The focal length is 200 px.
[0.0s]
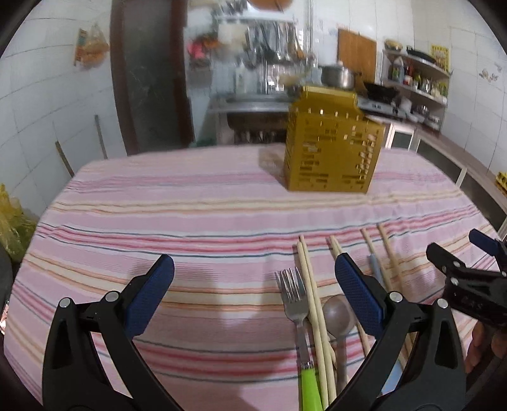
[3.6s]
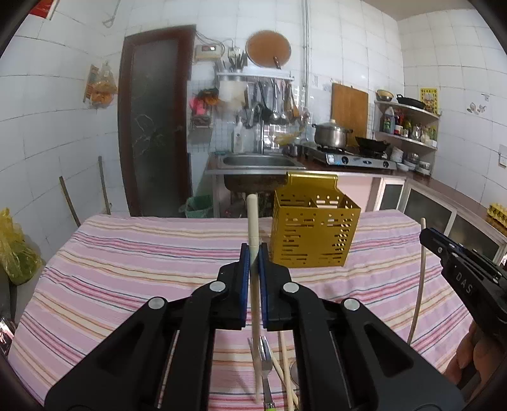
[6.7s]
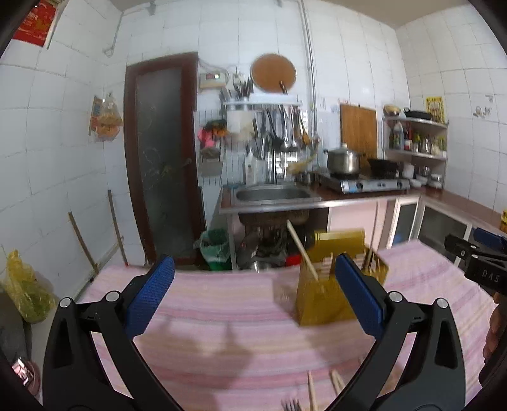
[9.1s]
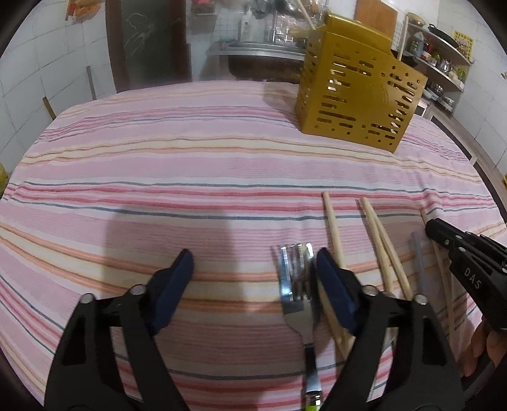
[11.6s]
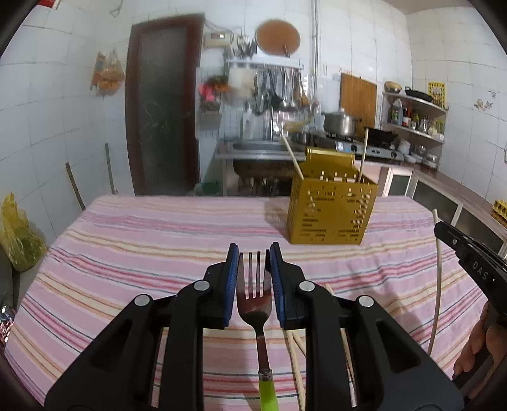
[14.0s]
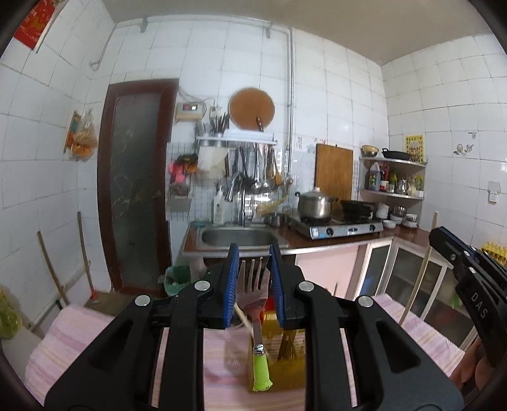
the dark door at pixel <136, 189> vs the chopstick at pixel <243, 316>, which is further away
the dark door
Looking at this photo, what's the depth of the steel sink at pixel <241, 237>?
46.8 inches
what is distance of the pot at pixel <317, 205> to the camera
48.0 inches
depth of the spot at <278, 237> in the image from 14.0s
47.9 inches
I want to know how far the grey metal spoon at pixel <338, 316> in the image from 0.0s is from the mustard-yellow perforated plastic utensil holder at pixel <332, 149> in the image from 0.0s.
8.9 inches
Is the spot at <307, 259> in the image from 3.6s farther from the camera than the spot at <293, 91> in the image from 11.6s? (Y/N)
N
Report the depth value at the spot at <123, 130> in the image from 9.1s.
7.8 inches
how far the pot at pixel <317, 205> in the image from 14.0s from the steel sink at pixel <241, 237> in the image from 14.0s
20.6 inches
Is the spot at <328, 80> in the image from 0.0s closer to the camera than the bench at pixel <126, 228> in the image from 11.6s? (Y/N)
N
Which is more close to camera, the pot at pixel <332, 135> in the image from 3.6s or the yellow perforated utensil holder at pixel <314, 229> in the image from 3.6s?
the yellow perforated utensil holder
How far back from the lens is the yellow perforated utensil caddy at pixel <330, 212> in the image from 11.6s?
12.7 inches
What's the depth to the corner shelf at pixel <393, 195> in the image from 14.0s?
57.8 inches
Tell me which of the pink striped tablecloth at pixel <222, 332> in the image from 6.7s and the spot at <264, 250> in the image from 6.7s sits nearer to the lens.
the pink striped tablecloth at pixel <222, 332> in the image from 6.7s
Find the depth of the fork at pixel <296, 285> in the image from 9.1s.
4.3 inches
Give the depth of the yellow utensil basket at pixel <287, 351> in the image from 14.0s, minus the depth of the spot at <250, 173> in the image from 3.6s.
-29.3 inches
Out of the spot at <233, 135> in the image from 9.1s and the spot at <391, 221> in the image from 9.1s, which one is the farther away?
the spot at <233, 135> in the image from 9.1s
